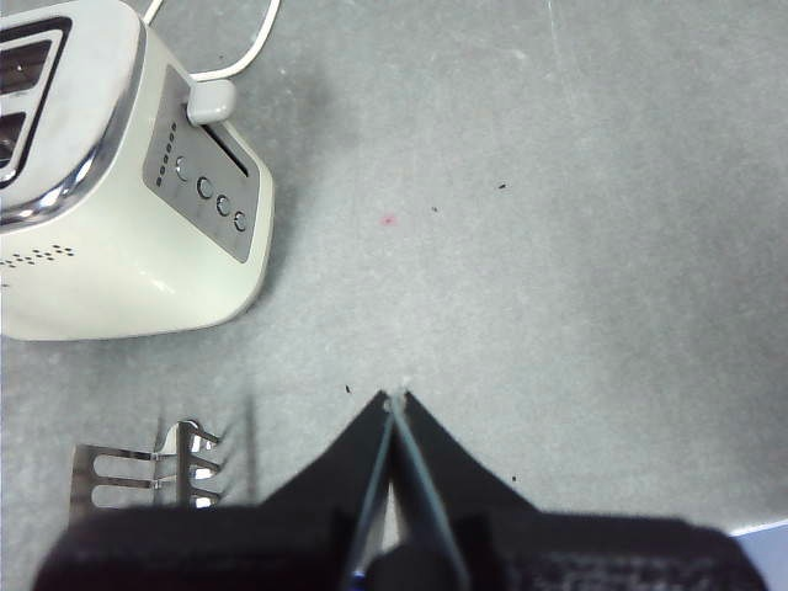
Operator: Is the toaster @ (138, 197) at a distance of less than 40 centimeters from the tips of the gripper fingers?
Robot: Yes
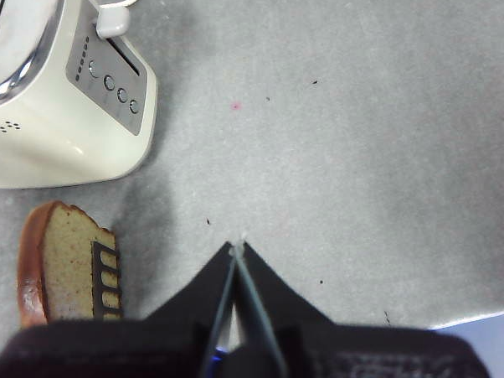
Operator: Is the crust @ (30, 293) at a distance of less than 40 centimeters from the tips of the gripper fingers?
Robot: Yes
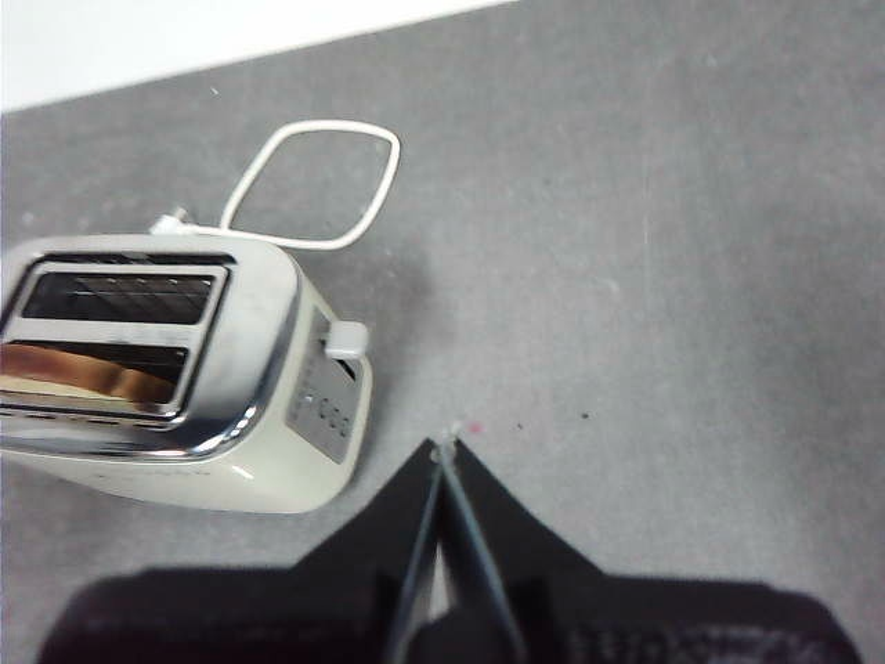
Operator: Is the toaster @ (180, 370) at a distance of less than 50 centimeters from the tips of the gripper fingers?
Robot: Yes
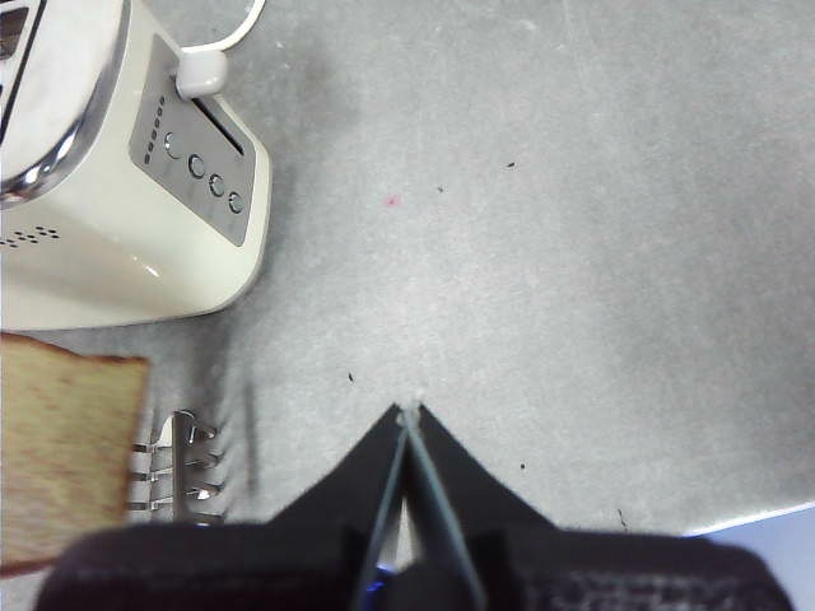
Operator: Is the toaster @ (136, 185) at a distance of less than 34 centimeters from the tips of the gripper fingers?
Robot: Yes
